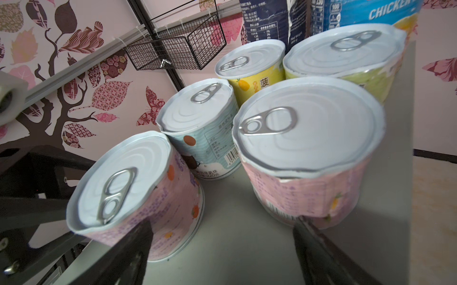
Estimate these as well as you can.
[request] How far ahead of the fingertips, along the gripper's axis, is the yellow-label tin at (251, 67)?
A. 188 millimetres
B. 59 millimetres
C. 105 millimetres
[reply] C. 105 millimetres
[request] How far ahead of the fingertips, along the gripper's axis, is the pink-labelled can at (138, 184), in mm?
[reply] 14 millimetres.
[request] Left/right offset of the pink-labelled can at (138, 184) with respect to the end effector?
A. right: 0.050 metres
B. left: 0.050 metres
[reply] B. left: 0.050 metres
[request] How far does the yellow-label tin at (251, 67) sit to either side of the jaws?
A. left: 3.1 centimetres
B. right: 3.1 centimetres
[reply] B. right: 3.1 centimetres
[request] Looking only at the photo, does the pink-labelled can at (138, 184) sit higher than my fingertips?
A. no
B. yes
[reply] B. yes
